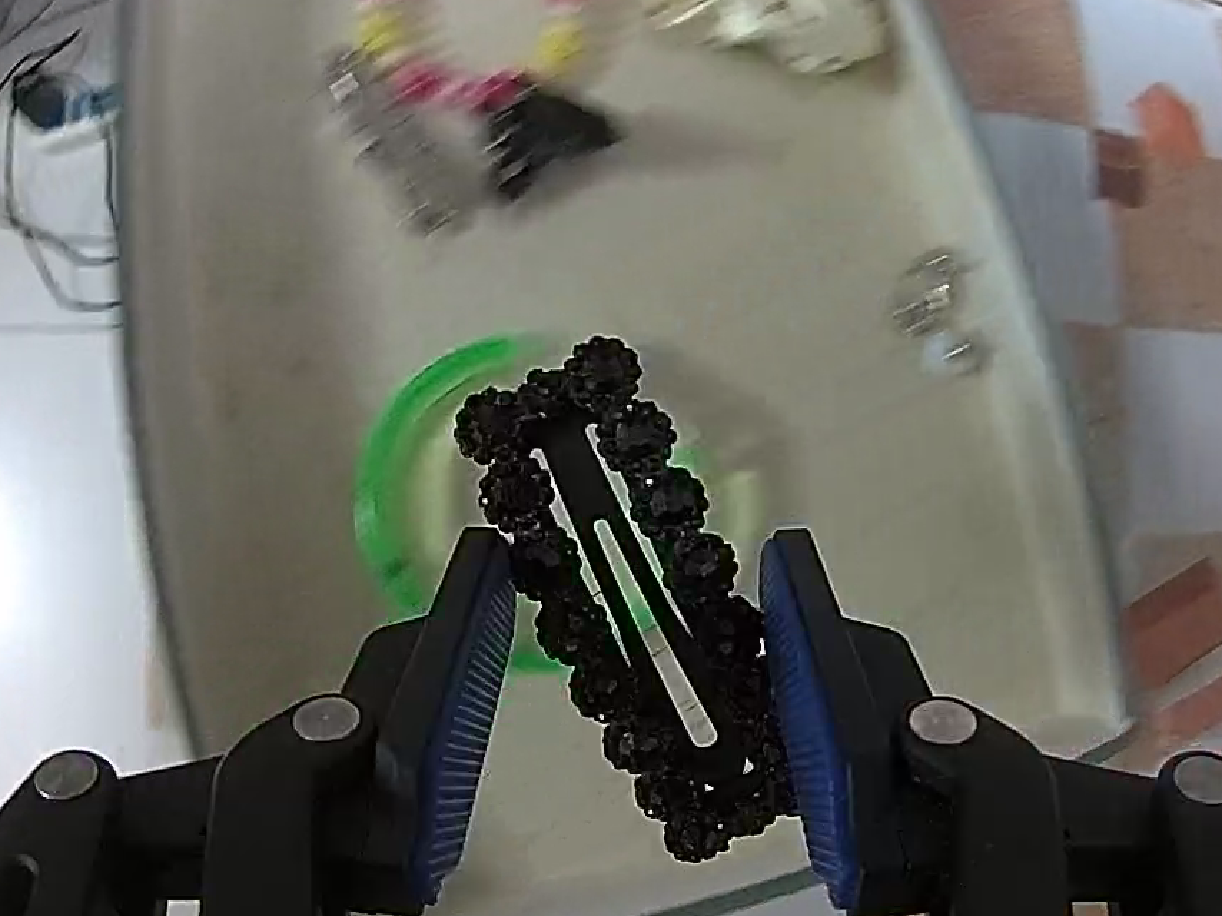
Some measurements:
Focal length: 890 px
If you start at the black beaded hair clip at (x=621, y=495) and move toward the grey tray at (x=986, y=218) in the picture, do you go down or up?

up

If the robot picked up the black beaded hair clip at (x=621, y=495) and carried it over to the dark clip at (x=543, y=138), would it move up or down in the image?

up

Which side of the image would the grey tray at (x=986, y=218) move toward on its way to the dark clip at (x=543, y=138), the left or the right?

left

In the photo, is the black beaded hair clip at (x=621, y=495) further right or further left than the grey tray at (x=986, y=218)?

left

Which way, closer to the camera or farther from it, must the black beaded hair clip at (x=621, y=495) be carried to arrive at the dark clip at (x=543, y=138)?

farther

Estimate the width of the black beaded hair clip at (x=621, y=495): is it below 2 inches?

yes

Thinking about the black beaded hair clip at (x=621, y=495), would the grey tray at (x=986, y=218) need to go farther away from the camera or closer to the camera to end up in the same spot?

closer

